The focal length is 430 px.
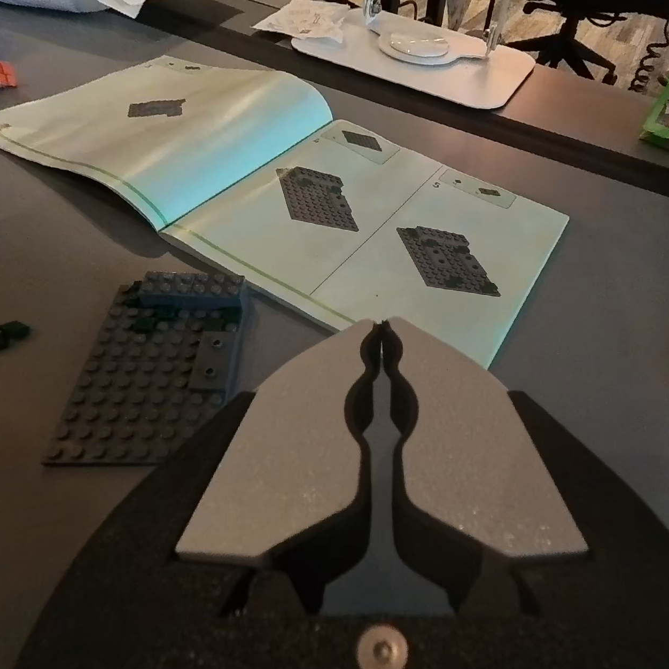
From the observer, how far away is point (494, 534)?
0.063 metres

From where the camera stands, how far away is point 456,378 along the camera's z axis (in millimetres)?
97

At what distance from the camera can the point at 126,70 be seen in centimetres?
39.9

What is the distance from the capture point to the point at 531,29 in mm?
2644

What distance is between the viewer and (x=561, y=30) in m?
1.880

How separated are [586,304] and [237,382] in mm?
198

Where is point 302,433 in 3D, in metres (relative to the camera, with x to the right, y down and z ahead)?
(-0.006, 0.020, 0.085)

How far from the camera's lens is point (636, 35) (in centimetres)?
262.5

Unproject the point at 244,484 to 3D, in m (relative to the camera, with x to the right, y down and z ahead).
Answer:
(-0.015, 0.026, 0.075)

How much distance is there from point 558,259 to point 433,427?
225mm

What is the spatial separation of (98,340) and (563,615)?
216 mm

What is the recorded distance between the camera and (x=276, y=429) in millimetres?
87

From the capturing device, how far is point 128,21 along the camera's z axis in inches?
18.70

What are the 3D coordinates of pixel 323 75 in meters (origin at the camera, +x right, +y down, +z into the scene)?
(-0.007, -0.242, 0.418)

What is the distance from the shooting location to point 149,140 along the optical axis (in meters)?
0.296

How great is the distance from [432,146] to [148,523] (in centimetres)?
34.4

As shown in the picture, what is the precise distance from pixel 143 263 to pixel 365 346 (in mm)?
185
